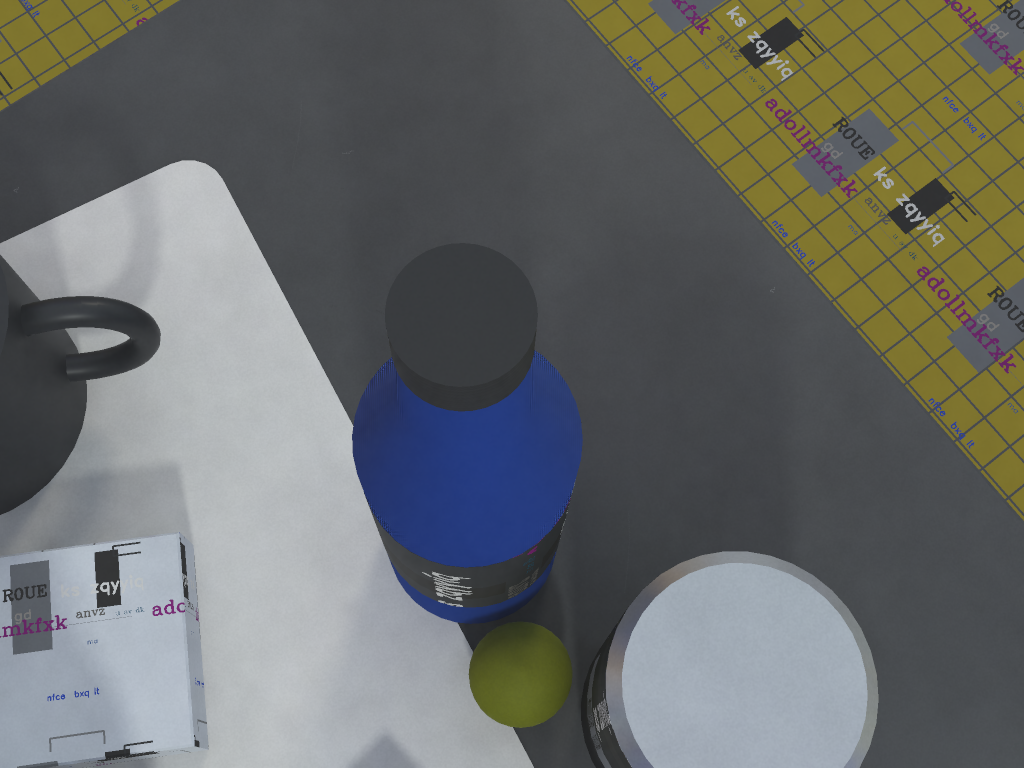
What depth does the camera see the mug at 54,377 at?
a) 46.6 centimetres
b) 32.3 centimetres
a) 46.6 centimetres
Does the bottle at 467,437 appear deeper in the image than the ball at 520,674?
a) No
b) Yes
a) No
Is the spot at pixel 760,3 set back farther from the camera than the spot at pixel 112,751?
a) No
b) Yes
b) Yes
